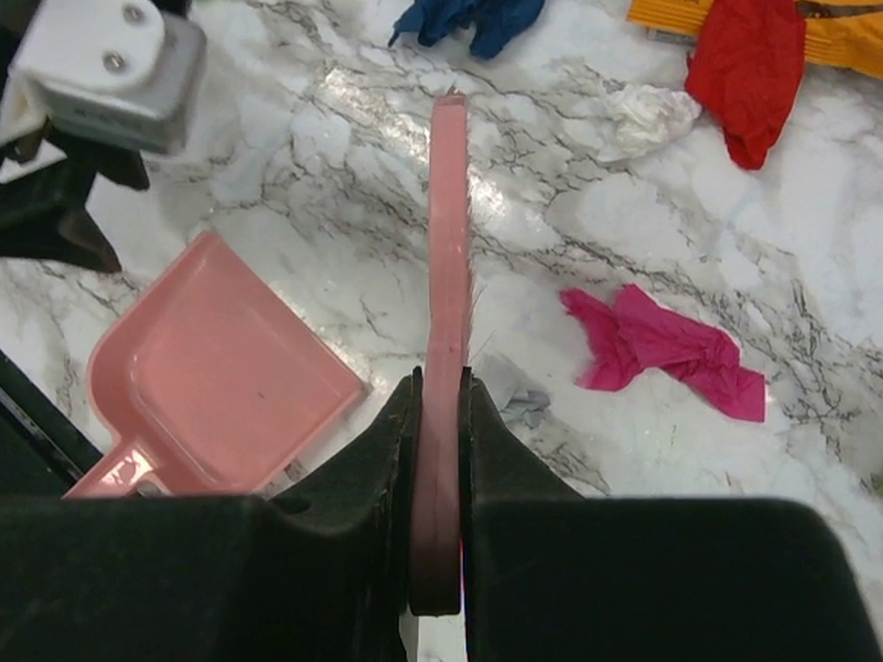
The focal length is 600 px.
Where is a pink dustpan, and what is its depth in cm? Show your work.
Pixel: (210, 379)
Opposite edges: (108, 332), (263, 487)
Apparent span = √((263 - 108)² + (487 - 332)²) = 219 px
Physical span ≈ 14.4 cm
Depth = focal length × physical span / apparent span = 600 × 14.4 / 219 = 39.5 cm
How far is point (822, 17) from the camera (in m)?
0.282
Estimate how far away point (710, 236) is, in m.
0.328
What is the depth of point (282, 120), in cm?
37.4
